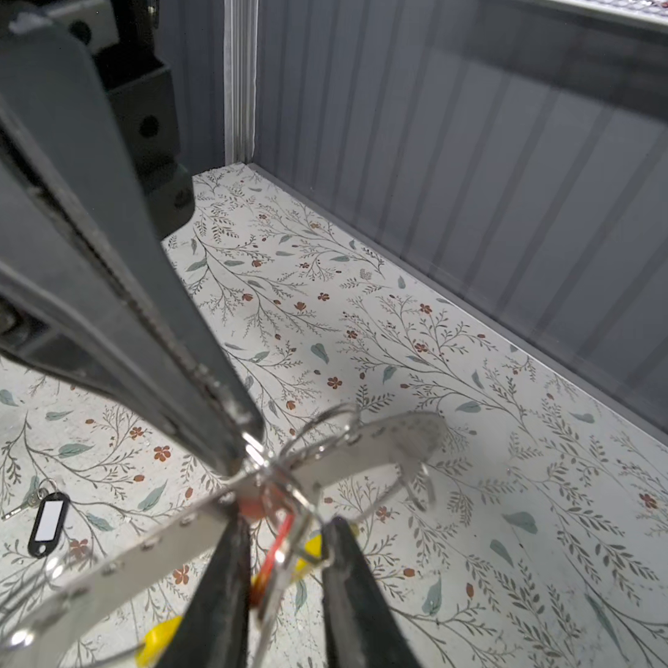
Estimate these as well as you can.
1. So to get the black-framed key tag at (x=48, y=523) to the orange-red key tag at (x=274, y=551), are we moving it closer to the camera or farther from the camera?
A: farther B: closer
B: closer
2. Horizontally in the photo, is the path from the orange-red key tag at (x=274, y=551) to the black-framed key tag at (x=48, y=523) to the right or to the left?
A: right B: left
B: left
